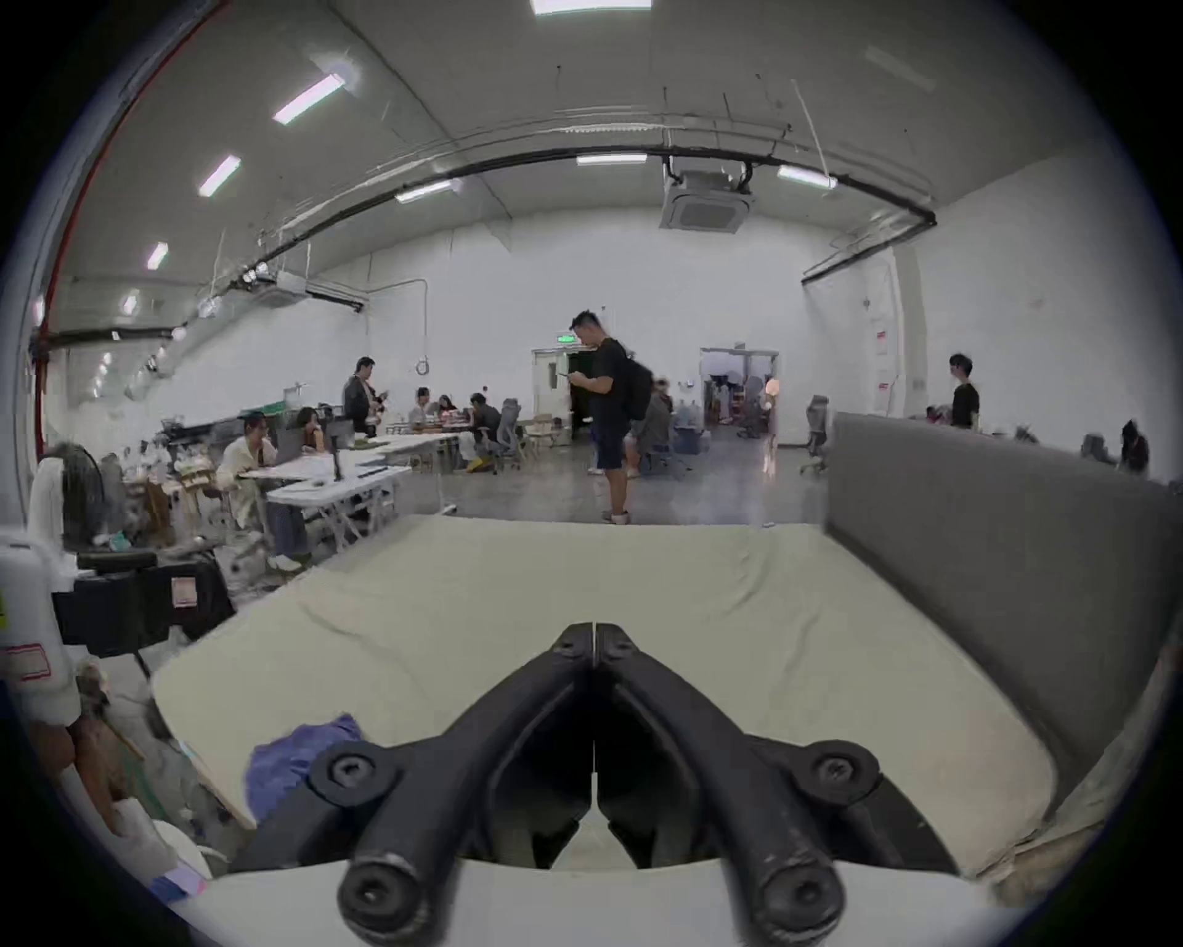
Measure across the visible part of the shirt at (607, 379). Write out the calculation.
True span ≈ 63.9 cm
Opposite edges: (607, 338), (609, 429)
Apparent span = √((609 − 607)² + (429 − 338)²) = 91 px
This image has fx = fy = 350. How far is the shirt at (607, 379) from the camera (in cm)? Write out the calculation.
Depth = focal length × true span ÷ apparent span = 350 × 63.9 ÷ 91 = 245.8 cm
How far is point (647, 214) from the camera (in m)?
6.043
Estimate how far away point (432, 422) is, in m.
4.892
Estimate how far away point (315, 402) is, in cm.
784.9
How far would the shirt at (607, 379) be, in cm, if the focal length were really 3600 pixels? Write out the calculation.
Depth = focal length × true span ÷ apparent span = 3600 × 63.9 ÷ 91 = 2527.9 cm
